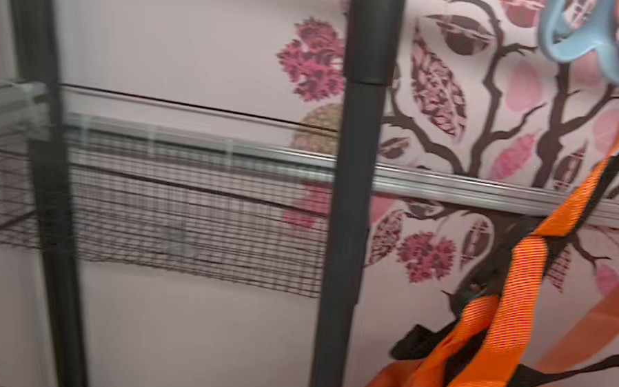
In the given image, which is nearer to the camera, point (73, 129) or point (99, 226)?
point (73, 129)

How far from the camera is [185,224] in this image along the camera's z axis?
62.4 centimetres

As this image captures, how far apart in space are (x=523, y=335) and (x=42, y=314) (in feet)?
1.984

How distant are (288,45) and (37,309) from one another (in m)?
0.434

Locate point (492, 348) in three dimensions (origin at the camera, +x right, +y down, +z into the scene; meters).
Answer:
(0.096, 0.076, 0.223)

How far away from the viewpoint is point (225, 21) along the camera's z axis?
554mm

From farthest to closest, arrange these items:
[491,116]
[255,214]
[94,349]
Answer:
[94,349], [255,214], [491,116]

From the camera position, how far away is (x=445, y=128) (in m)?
0.576

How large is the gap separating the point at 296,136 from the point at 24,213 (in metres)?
0.310

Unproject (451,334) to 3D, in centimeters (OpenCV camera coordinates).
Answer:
(7.9, 7.3, 24.2)

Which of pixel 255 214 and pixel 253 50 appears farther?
pixel 255 214

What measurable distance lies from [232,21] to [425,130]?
0.824 ft

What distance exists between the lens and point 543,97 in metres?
0.554

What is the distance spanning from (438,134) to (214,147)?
0.895ft

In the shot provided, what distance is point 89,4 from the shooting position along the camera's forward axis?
0.556 m

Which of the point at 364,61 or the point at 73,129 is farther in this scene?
the point at 73,129

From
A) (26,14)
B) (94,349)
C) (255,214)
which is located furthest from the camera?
(94,349)

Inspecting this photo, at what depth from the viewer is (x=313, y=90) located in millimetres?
571

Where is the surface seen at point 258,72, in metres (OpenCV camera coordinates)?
(-0.053, -0.127, 0.567)

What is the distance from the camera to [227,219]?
621 millimetres

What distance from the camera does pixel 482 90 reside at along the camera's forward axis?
0.558m

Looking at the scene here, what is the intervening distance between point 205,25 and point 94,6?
0.115 m

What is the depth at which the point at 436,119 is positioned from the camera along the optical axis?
57.4 centimetres
